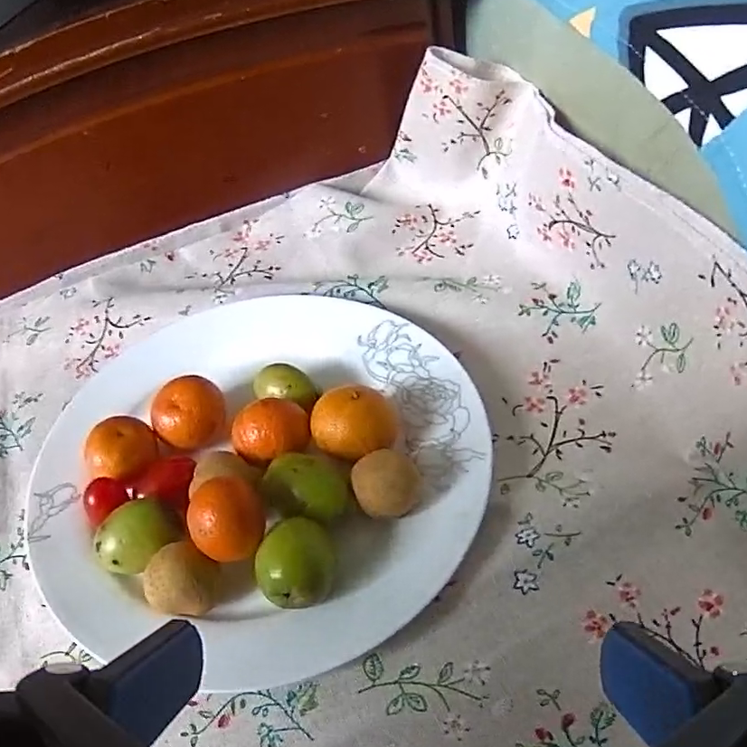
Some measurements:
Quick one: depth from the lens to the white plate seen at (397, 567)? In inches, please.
9.7 inches
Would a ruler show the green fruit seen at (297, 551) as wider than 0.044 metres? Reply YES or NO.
NO
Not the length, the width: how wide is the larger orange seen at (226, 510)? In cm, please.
2.9 centimetres
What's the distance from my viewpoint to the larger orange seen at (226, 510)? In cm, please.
23.0 centimetres
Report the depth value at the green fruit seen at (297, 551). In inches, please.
9.0 inches
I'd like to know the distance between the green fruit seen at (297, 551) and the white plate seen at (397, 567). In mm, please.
39 millimetres
